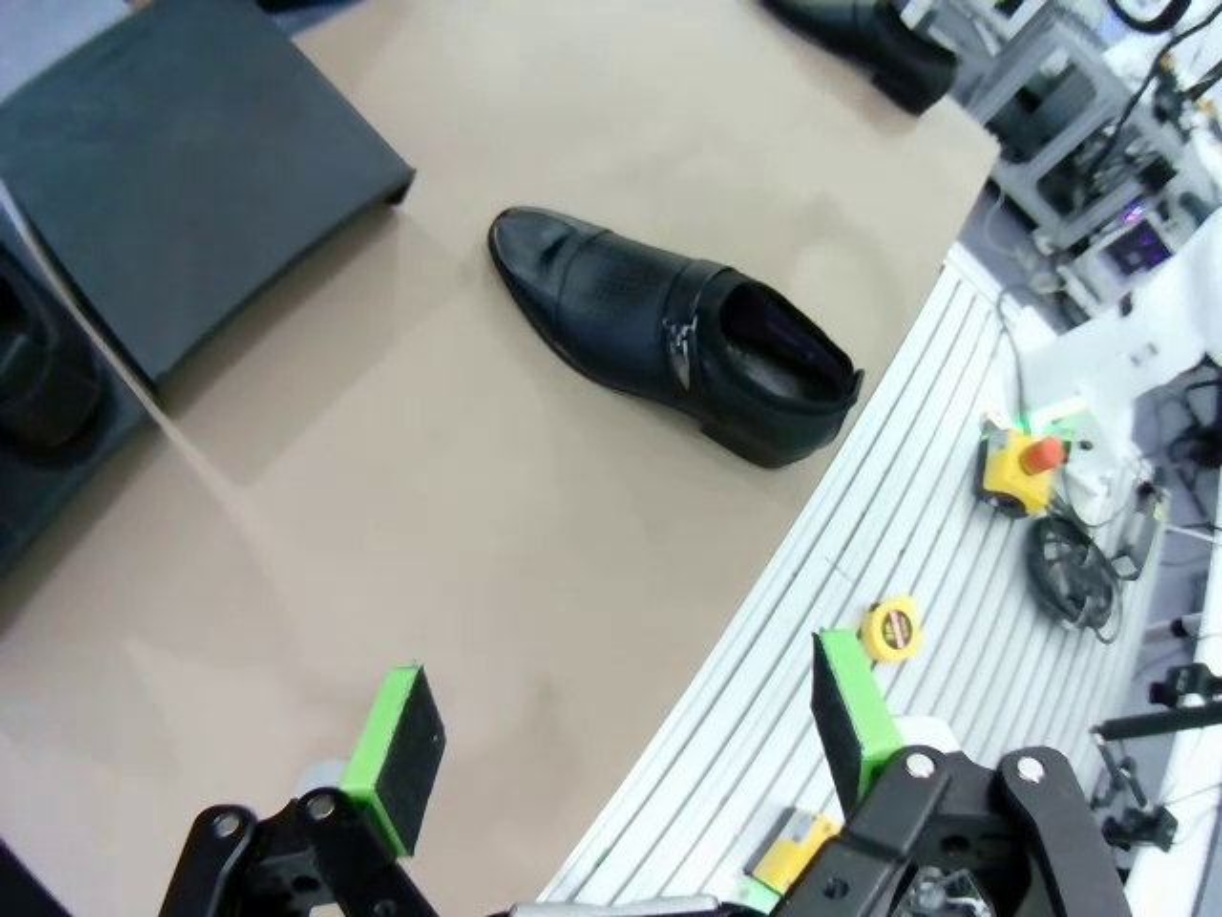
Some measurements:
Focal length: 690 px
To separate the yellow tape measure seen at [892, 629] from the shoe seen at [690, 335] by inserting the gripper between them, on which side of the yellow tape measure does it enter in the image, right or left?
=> left
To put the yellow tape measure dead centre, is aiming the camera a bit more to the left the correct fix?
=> no
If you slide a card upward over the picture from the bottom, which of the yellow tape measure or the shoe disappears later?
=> the shoe
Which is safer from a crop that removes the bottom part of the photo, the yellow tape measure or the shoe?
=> the shoe
